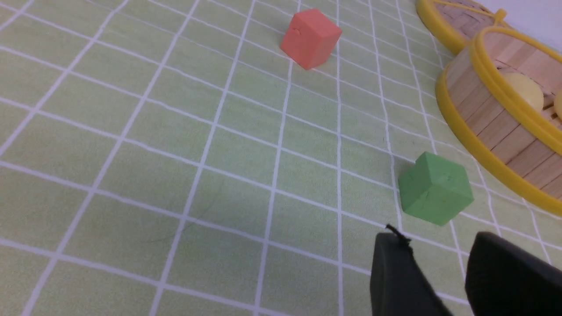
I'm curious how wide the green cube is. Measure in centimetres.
5.3 cm
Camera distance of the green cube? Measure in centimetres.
27.6 cm
